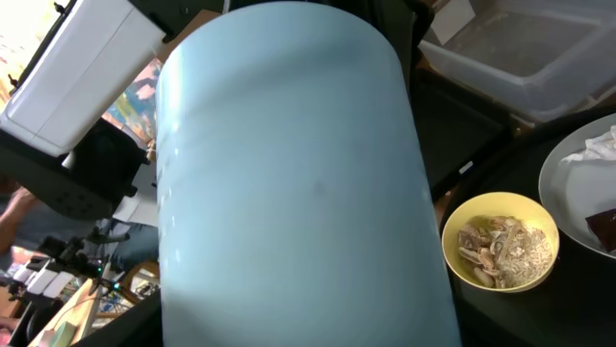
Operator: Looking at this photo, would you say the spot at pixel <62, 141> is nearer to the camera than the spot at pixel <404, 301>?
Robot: no
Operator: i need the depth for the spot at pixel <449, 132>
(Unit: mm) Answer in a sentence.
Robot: The camera sees the spot at pixel <449, 132> at a depth of 528 mm.
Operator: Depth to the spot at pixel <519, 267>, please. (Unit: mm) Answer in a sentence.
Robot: Looking through the camera, the spot at pixel <519, 267> is about 355 mm away.
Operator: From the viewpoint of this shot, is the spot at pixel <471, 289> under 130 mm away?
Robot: yes
